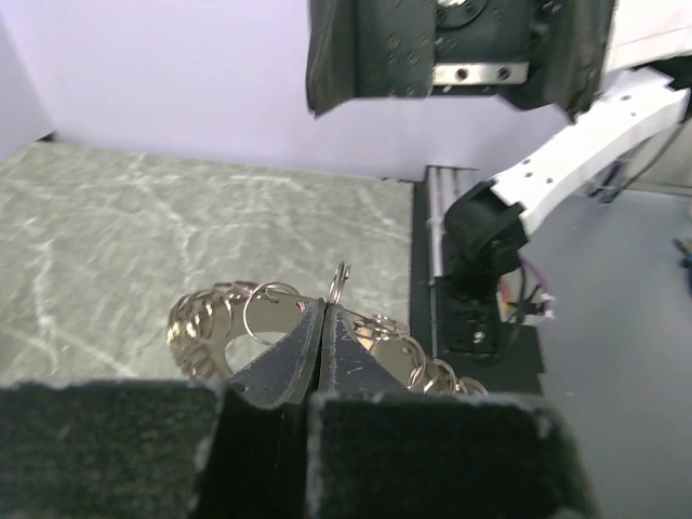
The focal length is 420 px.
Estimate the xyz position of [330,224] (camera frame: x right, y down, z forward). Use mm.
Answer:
(-22, -58, 649)

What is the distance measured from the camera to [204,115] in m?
0.74

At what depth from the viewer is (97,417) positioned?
3.2 centimetres

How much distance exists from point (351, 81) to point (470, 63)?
0.196ft

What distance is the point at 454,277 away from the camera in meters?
0.54

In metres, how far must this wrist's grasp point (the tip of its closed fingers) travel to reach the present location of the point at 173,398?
0.12

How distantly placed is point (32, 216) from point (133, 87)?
0.27 metres

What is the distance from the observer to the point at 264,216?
654 millimetres

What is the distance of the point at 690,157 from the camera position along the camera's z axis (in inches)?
28.81

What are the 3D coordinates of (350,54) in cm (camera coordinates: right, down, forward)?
(0.3, -9.7, 19.7)

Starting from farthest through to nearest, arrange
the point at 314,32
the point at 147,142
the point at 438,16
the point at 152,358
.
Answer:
the point at 147,142 → the point at 152,358 → the point at 438,16 → the point at 314,32

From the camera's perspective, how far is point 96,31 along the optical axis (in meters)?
0.66

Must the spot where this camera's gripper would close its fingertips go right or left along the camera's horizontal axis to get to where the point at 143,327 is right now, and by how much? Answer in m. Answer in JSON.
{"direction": "left", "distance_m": 0.234}

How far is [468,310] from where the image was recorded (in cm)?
52.3

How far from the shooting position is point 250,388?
76 mm

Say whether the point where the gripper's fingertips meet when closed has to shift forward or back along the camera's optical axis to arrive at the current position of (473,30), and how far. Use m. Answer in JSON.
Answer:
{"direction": "forward", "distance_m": 0.055}

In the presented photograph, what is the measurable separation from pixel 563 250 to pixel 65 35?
85.1 cm

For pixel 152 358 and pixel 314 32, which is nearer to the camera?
pixel 314 32

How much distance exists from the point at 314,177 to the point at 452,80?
0.54m

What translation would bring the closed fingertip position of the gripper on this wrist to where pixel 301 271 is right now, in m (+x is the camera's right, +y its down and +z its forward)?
(-0.053, -0.004, 0.427)

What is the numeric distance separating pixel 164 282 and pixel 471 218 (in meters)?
0.39

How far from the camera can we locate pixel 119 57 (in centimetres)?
68.9

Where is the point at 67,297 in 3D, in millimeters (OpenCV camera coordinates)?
(-347, 45, 525)

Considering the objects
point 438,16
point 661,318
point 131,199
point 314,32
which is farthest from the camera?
point 131,199

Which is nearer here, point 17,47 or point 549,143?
point 549,143

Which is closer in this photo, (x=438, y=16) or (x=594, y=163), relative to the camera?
(x=438, y=16)

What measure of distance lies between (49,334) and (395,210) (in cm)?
49.6
